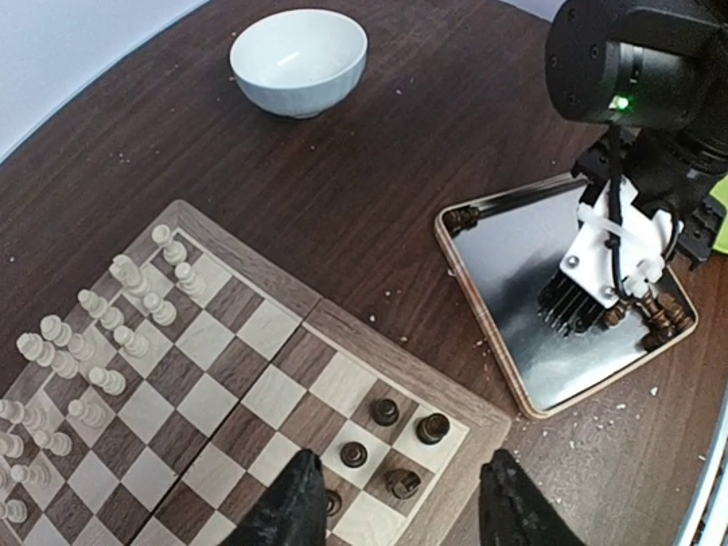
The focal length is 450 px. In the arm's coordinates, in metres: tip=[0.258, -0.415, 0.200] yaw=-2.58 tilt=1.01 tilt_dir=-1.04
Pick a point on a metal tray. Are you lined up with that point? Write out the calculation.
Metal tray: at (503, 257)
Spot straight below the gripper: (387, 489)
Offset right in the picture ≈ 0.085 m
Offset up in the picture ≈ 0.166 m
Picture right, in the arm's axes = (cos(yaw), sin(yaw)) = (cos(-2.58), sin(-2.58)) = (-0.846, -0.533)
Picture up, in the arm's axes = (-sin(yaw), cos(yaw)) = (0.533, -0.846)
Move = offset right * picture right + offset up * picture up = 0.085 * (-0.846, -0.533) + 0.166 * (0.533, -0.846) = (0.017, -0.186) m
New position = tip + move = (0.258, -0.415) + (0.017, -0.186) = (0.275, -0.601) m
Length of the move = sqrt(0.017^2 + (-0.186)^2) = 0.187 m
Lined up (within 0.02 m)? 0.187 >= 0.02, so no
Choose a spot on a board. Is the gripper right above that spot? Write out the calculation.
Board: at (261, 371)
Spot straight below the gripper: (387, 489)
Offset right in the picture ≈ -0.078 m
Offset up in the picture ≈ 0.066 m
Picture right, in the arm's axes = (cos(yaw), sin(yaw)) = (cos(-2.58), sin(-2.58)) = (-0.846, -0.533)
Picture up, in the arm's axes = (-sin(yaw), cos(yaw)) = (0.533, -0.846)
Move = offset right * picture right + offset up * picture up = -0.078 * (-0.846, -0.533) + 0.066 * (0.533, -0.846) = (0.101, -0.014) m
New position = tip + move = (0.258, -0.415) + (0.101, -0.014) = (0.359, -0.429) m
Length of the move = sqrt(0.101^2 + (-0.014)^2) = 0.102 m
Lined up (within 0.02 m)? 0.102 >= 0.02, so no
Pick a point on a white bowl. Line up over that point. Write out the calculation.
White bowl: at (298, 61)
Spot straight below the gripper: (387, 489)
Offset right in the picture ≈ -0.095 m
Offset up in the picture ≈ 0.354 m
Picture right, in the arm's axes = (cos(yaw), sin(yaw)) = (cos(-2.58), sin(-2.58)) = (-0.846, -0.533)
Picture up, in the arm's axes = (-sin(yaw), cos(yaw)) = (0.533, -0.846)
Move = offset right * picture right + offset up * picture up = -0.095 * (-0.846, -0.533) + 0.354 * (0.533, -0.846) = (0.269, -0.249) m
New position = tip + move = (0.258, -0.415) + (0.269, -0.249) = (0.527, -0.664) m
Length of the move = sqrt(0.269^2 + (-0.249)^2) = 0.367 m
Lined up before moving (within 0.02 m)? 0.367 >= 0.02, so no
